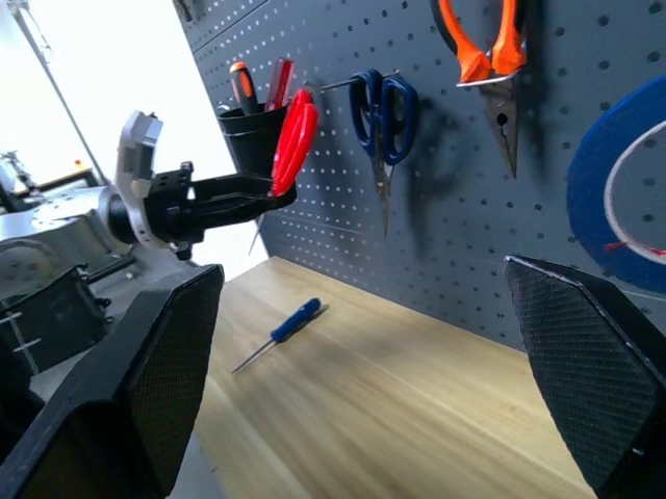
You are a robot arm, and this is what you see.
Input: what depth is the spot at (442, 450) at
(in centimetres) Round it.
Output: 34 centimetres.
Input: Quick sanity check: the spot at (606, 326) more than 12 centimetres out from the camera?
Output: No.
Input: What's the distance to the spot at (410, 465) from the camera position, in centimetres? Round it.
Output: 34 centimetres.
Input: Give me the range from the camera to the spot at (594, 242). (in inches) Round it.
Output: 9 inches.
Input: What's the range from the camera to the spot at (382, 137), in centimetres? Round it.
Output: 37 centimetres.
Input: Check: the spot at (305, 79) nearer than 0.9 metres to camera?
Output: Yes.
